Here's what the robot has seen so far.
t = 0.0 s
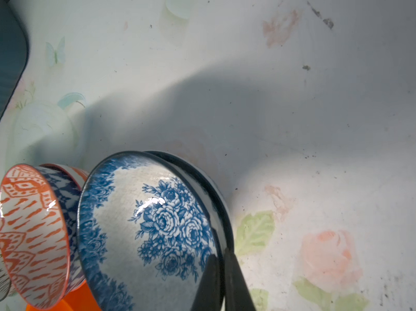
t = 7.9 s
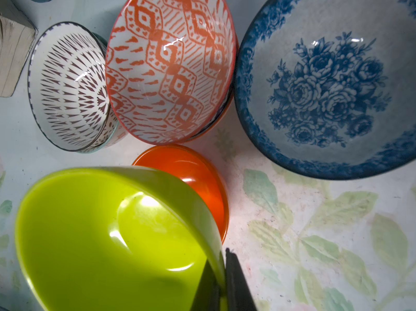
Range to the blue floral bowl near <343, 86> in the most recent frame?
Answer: The camera is separated from the blue floral bowl near <343, 86> in the most recent frame by 13.3 cm.
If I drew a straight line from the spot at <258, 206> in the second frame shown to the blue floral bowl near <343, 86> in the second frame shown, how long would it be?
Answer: Going straight from the spot at <258, 206> in the second frame shown to the blue floral bowl near <343, 86> in the second frame shown covers 12.8 cm.
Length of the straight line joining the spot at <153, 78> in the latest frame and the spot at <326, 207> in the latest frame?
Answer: The vector from the spot at <153, 78> in the latest frame to the spot at <326, 207> in the latest frame has a length of 21.4 cm.
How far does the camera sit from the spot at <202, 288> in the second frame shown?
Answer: As far as I can tell, the spot at <202, 288> in the second frame shown is 6.3 cm from the camera.
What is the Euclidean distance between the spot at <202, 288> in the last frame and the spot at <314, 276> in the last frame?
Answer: A straight line from the spot at <202, 288> in the last frame to the spot at <314, 276> in the last frame would be 17.4 cm long.
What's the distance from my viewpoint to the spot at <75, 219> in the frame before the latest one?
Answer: From where the picture was taken, the spot at <75, 219> in the frame before the latest one is about 13.6 cm away.
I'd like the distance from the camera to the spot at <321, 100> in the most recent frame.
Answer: Looking through the camera, the spot at <321, 100> in the most recent frame is about 14.0 cm away.
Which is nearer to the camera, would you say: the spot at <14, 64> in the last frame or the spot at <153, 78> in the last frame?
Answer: Looking at the spot at <14, 64> in the last frame and the spot at <153, 78> in the last frame, the camera sits closer to the spot at <153, 78> in the last frame.
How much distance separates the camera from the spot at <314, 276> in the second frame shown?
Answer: The spot at <314, 276> in the second frame shown appears at a camera distance of 17.3 cm.
